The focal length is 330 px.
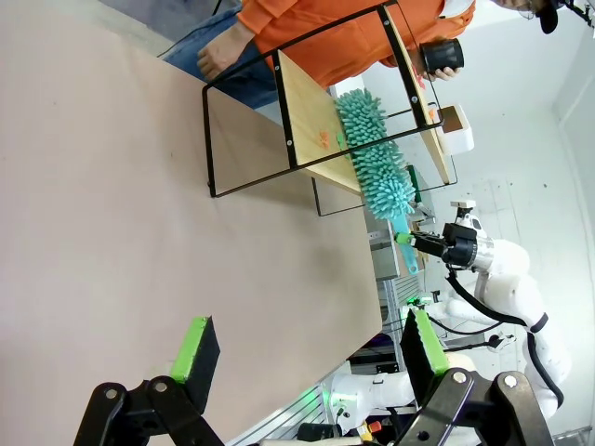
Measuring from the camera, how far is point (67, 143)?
12.04 inches

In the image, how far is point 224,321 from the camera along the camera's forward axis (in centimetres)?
48.0

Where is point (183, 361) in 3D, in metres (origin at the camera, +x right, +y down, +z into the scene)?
(-0.042, 0.043, 0.106)

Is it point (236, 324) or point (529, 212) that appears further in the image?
point (529, 212)

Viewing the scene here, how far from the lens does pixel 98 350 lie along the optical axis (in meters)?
0.292

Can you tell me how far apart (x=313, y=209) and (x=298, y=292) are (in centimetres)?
25.4

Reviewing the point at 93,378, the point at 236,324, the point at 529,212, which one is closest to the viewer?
the point at 93,378

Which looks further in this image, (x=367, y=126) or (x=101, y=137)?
(x=367, y=126)

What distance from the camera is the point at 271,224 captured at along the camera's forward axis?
2.186 ft

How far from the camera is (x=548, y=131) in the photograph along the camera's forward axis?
96.58 inches

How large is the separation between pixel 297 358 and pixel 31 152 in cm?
57.2

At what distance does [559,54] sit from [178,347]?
9.385ft

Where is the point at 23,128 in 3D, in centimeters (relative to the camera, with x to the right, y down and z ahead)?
(-29.9, -11.7, 25.3)

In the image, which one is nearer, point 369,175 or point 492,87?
point 369,175

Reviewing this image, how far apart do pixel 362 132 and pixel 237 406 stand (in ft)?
1.754

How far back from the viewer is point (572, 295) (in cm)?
222.0

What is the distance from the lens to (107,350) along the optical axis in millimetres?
302

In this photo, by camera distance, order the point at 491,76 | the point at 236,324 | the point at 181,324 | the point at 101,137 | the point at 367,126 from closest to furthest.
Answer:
the point at 101,137
the point at 181,324
the point at 236,324
the point at 367,126
the point at 491,76

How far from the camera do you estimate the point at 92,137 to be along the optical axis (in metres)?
0.339

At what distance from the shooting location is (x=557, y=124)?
2410 millimetres

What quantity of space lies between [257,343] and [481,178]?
284.7 cm

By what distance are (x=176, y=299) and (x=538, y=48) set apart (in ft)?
8.697

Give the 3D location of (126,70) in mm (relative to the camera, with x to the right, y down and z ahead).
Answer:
(-259, -246, 401)
